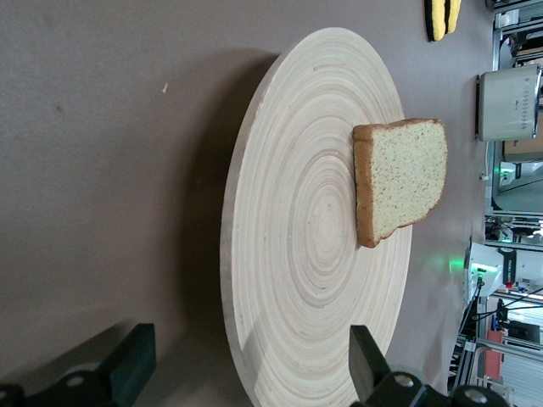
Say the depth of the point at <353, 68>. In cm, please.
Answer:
about 25.6 cm
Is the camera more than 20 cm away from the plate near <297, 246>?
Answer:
yes
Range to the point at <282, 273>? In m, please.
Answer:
about 0.218 m
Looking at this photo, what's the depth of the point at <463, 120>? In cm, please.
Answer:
about 96.9 cm
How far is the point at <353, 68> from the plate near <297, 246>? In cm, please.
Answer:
about 14.6 cm
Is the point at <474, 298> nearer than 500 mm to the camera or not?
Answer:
no
